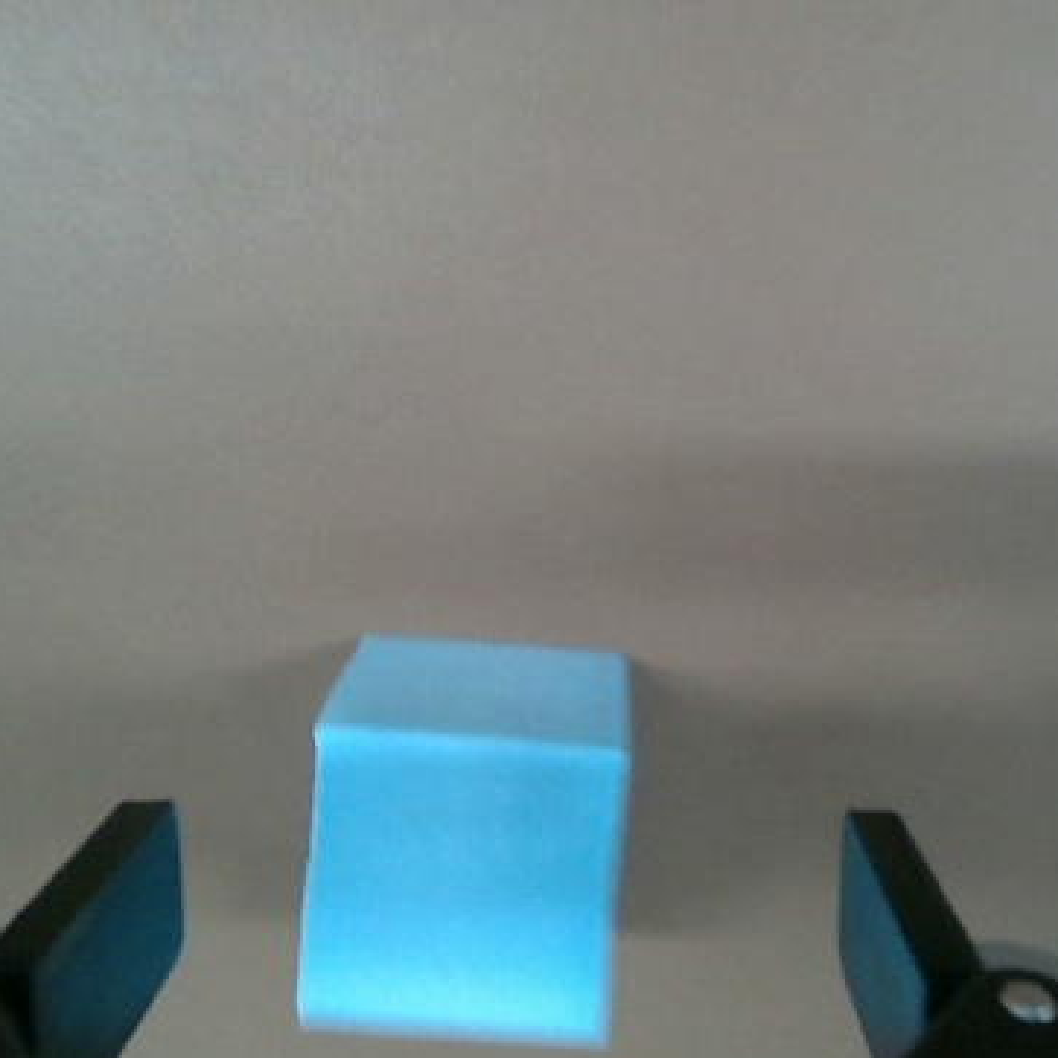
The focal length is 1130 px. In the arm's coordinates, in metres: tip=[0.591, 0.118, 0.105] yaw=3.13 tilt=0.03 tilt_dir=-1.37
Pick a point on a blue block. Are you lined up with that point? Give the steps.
Blue block: at (467, 811)
Where the gripper would land: (543, 681)
Error right in the image ≈ -0.014 m
Error up in the image ≈ -0.017 m
Image right, in the arm's axes = (cos(yaw), sin(yaw)) = (cos(3.13), sin(3.13)) = (-1.000, 0.012)
Image up, in the arm's axes = (-sin(yaw), cos(yaw)) = (-0.012, -1.000)
Move = error right × image right + error up × image up = -0.014 × (-1.000, 0.012) + (-0.017) × (-0.012, -1.000) = (0.014, 0.017) m
Goal = tip + move = (0.591, 0.118) + (0.014, 0.017) = (0.605, 0.135) m
Length of the move = √(0.014² + 0.017²) = 0.022 m
Lined up (within 0.02 m)? 0.022 ≥ 0.02, so no
